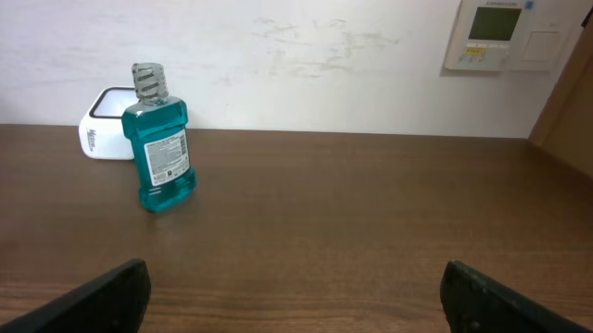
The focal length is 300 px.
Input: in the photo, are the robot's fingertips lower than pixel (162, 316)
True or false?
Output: false
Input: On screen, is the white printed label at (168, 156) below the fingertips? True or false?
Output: false
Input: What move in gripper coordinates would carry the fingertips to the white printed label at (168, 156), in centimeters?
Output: 15.4 cm to the left; 7.0 cm down; 26.1 cm forward
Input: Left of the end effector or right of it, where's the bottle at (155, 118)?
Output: left
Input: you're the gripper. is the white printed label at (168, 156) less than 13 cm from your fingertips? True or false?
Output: false
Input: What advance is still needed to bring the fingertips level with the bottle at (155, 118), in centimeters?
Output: 25.2 cm
